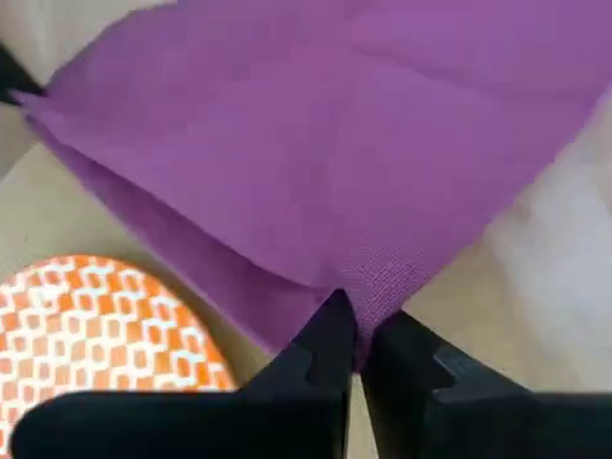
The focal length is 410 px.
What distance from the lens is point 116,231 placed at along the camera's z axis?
0.768 ft

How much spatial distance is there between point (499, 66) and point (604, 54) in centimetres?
4.0

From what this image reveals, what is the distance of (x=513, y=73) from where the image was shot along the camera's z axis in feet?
0.560

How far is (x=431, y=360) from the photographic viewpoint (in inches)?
2.58

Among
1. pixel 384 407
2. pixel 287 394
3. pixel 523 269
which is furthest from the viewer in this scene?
pixel 523 269

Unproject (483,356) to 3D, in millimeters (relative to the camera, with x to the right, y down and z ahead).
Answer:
(70, 50, 161)

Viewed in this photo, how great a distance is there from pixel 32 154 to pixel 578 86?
1.004ft

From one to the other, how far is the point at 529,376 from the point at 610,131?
0.328ft

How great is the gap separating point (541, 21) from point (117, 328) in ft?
0.811

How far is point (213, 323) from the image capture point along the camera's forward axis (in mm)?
203

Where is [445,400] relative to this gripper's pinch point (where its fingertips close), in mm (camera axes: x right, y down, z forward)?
(6, 3, -56)

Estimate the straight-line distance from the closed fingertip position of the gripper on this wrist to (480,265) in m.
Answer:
0.083

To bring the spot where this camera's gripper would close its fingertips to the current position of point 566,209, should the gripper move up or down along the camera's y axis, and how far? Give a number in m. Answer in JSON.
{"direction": "up", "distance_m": 0.027}

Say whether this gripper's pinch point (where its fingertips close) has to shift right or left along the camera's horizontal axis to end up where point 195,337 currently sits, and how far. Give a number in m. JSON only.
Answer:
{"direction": "left", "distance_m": 0.062}

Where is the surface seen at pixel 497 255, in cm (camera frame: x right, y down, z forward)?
(7.8, 1.1, 16.6)

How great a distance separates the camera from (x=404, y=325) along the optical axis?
0.080m

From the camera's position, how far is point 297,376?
61 millimetres

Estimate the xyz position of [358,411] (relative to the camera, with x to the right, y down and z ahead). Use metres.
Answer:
(0.022, 0.077, 0.174)

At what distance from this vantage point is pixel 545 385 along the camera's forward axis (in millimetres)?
154

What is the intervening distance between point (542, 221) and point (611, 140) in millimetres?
40

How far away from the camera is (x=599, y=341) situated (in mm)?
150

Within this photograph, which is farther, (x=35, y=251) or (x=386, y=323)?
(x=35, y=251)

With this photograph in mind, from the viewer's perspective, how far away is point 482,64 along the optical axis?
0.568ft

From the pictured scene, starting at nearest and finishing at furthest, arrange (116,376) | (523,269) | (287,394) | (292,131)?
(287,394), (523,269), (292,131), (116,376)

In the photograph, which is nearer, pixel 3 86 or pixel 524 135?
pixel 524 135

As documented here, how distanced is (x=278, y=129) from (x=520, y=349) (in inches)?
5.43

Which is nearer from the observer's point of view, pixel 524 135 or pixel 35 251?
pixel 524 135
